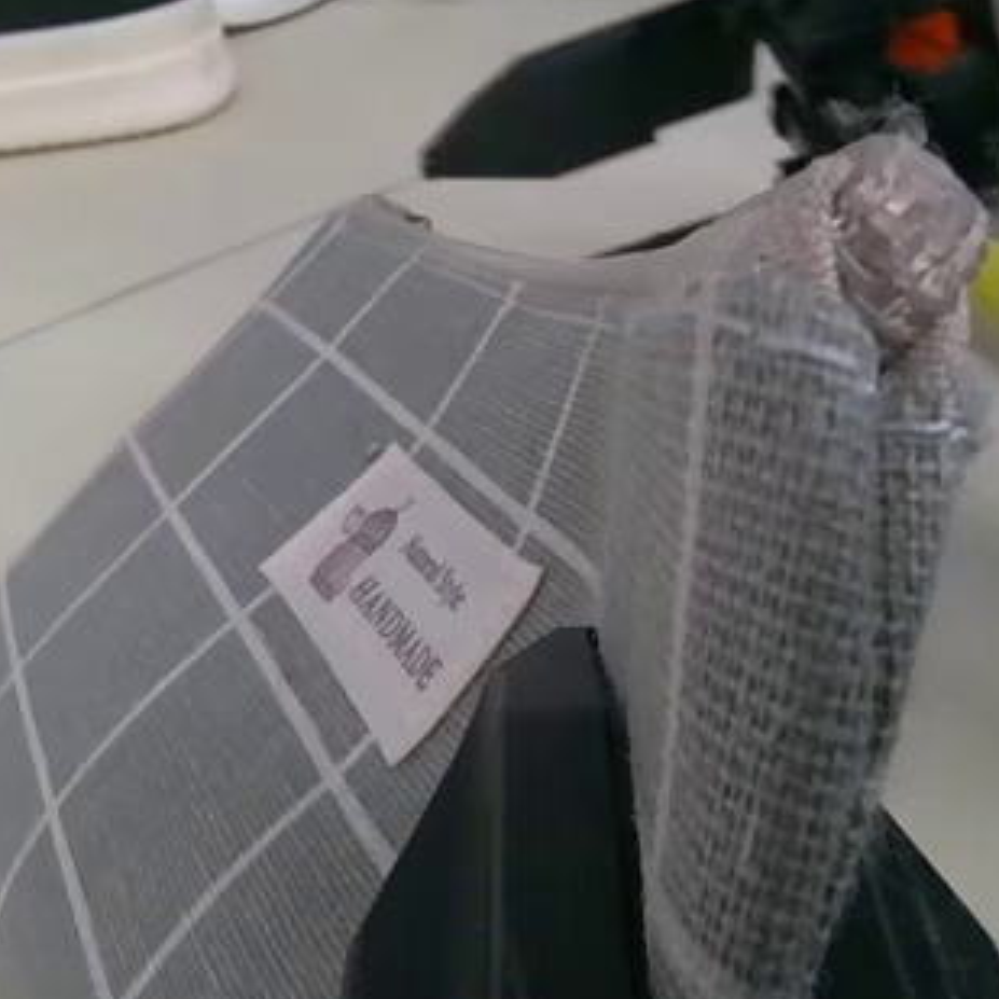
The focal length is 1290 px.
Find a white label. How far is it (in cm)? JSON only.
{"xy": [396, 580], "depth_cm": 13.4}
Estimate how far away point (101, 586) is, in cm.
18.1
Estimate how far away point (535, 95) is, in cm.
26.8
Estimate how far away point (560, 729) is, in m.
0.075
